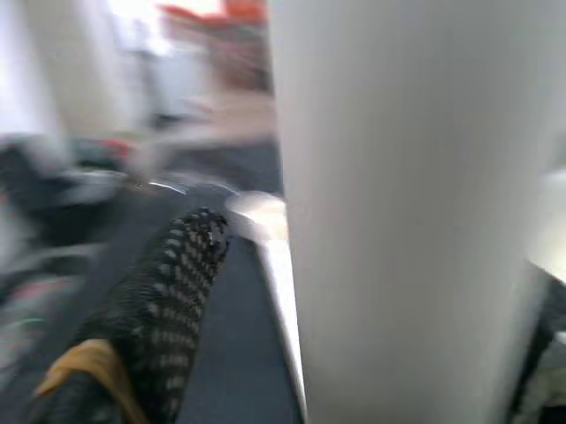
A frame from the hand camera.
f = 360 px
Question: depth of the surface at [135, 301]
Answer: 6.1 cm

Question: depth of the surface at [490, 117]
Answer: 4.2 cm

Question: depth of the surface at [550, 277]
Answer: 6.3 cm

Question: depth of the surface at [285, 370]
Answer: 23.6 cm

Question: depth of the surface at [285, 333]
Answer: 26.2 cm

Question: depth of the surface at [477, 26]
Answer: 3.7 cm

